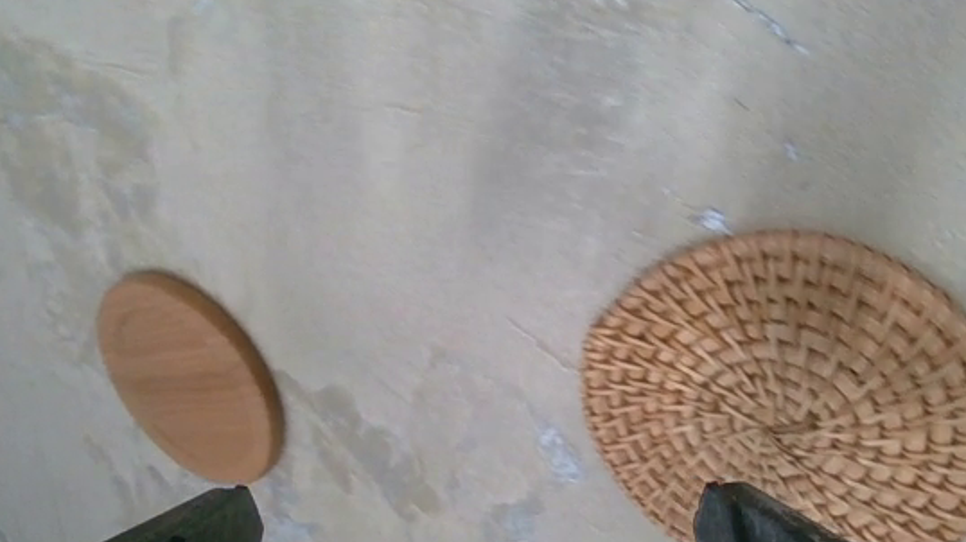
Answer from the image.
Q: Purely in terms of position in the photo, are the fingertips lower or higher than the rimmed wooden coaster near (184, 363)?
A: Lower.
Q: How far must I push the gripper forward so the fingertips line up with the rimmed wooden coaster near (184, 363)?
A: 113 mm.
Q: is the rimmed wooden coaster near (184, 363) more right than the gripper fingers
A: No.
